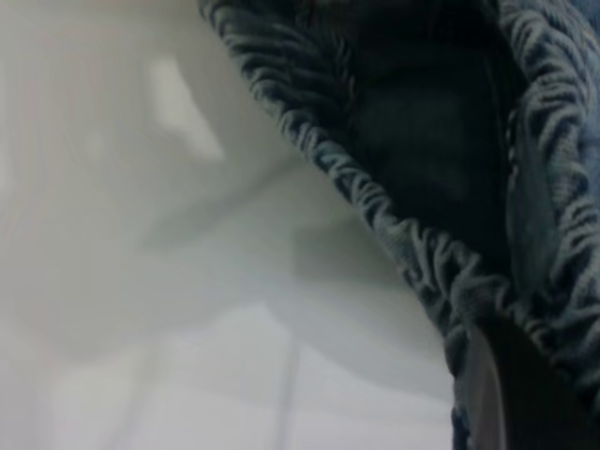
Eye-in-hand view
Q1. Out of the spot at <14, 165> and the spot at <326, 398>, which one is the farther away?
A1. The spot at <326, 398>

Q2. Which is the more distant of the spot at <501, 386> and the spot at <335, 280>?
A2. The spot at <335, 280>

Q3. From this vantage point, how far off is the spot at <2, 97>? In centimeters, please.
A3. 15.6 cm

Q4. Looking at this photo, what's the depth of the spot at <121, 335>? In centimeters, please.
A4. 17.9 cm

